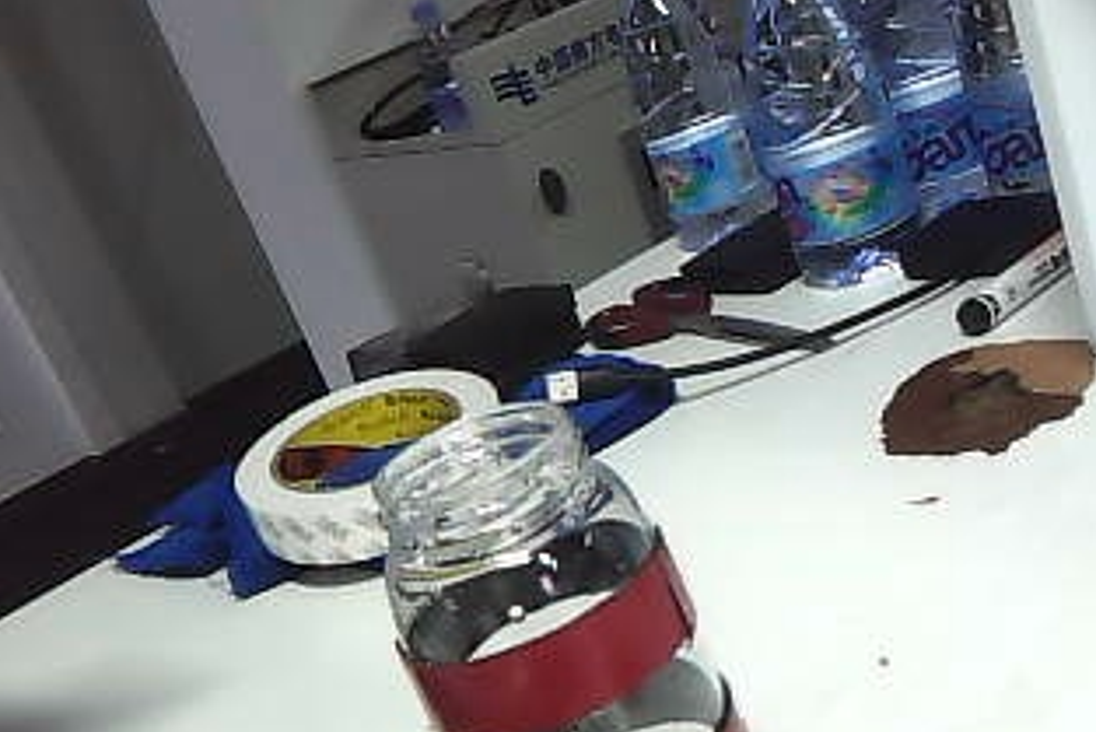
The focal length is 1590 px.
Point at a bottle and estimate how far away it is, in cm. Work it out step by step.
Location: (821, 120)
Edge pixels: (750, 127), (878, 79)
Size in the image = sqrt((878 - 750)^2 + (127 - 79)^2) = 137 px
Physical size: about 6.3 cm
Depth = focal length * physical size / size in the image = 1590 * 6.3 / 137 = 73.1 cm
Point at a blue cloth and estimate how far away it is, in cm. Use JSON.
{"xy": [204, 534], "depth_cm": 73.1}
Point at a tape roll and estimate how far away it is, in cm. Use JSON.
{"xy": [313, 516], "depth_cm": 63.2}
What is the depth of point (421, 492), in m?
0.319
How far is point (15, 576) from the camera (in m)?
3.511
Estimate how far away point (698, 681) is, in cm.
33.7
